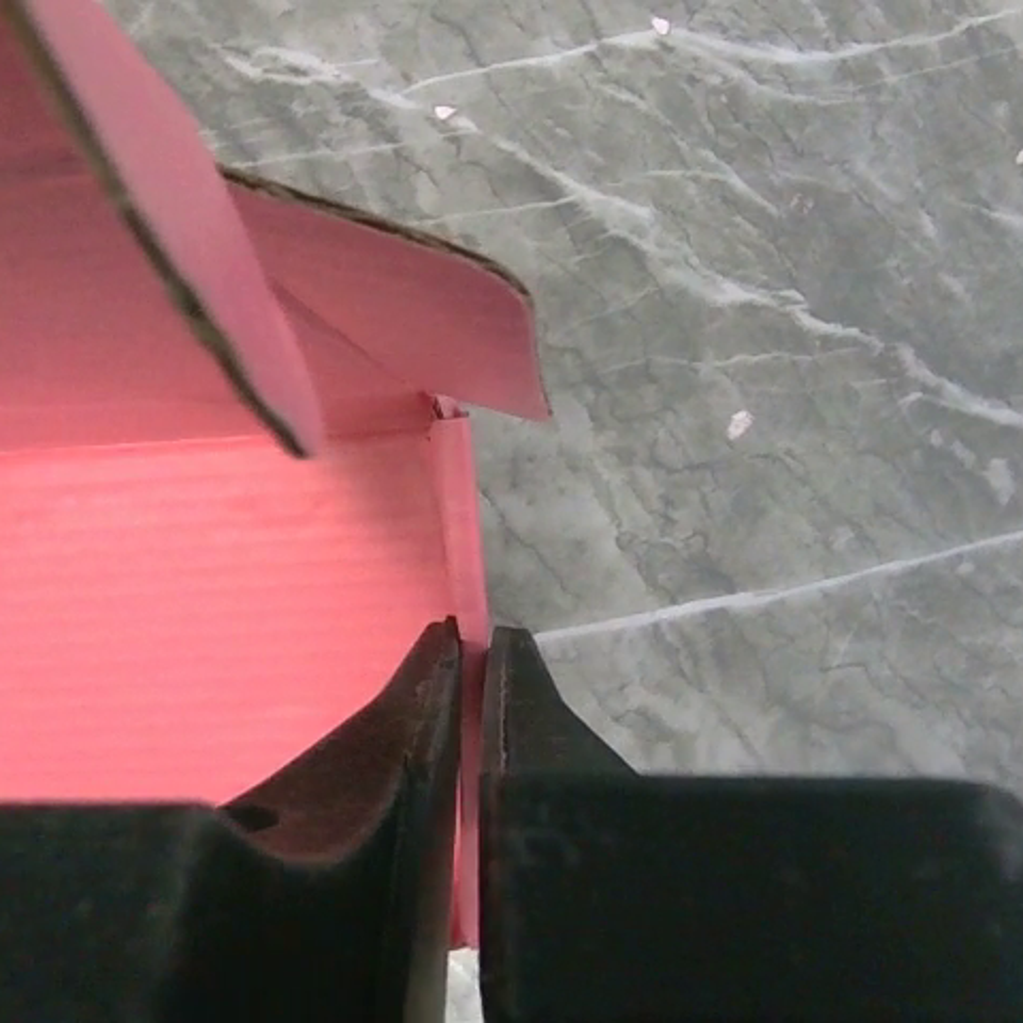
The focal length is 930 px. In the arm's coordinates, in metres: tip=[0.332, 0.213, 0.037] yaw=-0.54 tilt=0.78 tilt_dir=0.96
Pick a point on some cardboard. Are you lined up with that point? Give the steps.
Cardboard: pixel (56, 431)
Where the gripper would land if it went straight down: (481, 590)
Offset right in the picture ≈ -0.078 m
Offset up in the picture ≈ 0.031 m
Picture right, in the arm's axes = (cos(yaw), sin(yaw)) = (cos(-0.54), sin(-0.54)) = (0.858, -0.514)
Picture up, in the arm's axes = (-sin(yaw), cos(yaw)) = (0.514, 0.858)
Move = offset right · picture right + offset up · picture up = -0.078 · (0.858, -0.514) + 0.031 · (0.514, 0.858) = (-0.051, 0.067) m
Target = tip + move = (0.332, 0.213) + (-0.051, 0.067) = (0.281, 0.280) m
Length of the move = √((-0.051)² + 0.067²) = 0.084 m
Lined up (within 0.02 m)? 0.084 ≥ 0.02, so no
